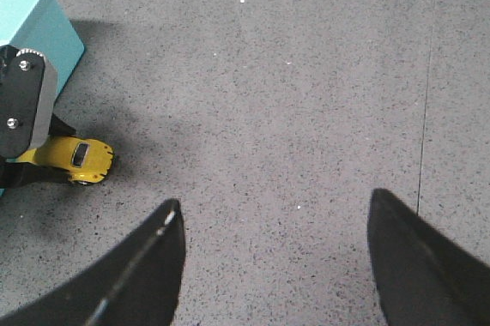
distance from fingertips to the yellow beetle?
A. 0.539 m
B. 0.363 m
B
